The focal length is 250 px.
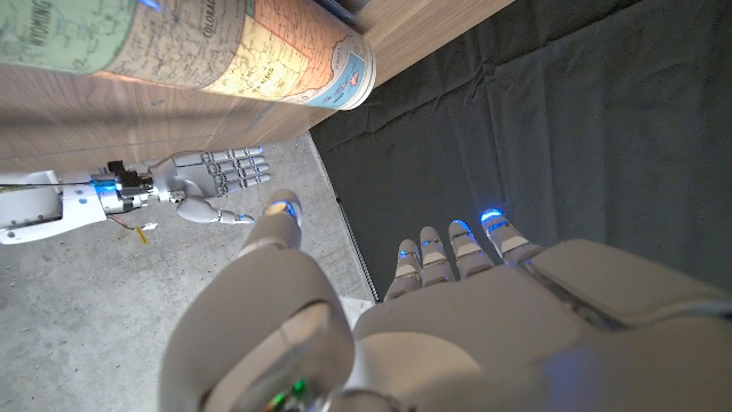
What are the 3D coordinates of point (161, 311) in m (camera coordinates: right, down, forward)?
(-0.656, 0.274, 0.810)

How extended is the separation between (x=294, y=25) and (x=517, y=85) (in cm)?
49.2

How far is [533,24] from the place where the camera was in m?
0.466

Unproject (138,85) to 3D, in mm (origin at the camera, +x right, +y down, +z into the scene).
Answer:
(-325, -174, 361)

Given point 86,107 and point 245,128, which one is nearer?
point 86,107

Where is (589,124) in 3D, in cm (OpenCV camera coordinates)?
(41.1, -16.0, 46.8)

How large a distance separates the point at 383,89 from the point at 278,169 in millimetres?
536

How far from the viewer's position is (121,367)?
75.4cm

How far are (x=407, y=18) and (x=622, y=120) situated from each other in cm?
40.1

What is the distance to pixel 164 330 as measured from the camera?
0.813m

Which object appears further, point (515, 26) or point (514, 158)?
point (514, 158)

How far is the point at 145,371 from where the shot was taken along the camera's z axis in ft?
2.585

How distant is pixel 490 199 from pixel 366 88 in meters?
0.459

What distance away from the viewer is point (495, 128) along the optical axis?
58.2 centimetres

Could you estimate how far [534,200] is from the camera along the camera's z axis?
1.912ft

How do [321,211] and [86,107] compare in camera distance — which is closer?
[86,107]

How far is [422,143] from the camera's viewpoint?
0.741 metres

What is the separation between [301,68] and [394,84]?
21.86 inches

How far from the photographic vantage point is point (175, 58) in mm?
156

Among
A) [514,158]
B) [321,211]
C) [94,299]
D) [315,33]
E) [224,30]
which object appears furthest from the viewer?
[321,211]

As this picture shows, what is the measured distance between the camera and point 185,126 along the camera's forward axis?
0.584 metres

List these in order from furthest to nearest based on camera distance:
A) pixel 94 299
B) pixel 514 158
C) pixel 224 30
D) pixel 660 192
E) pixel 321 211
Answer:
pixel 321 211 → pixel 94 299 → pixel 514 158 → pixel 660 192 → pixel 224 30

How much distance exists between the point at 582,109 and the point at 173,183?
77.8cm
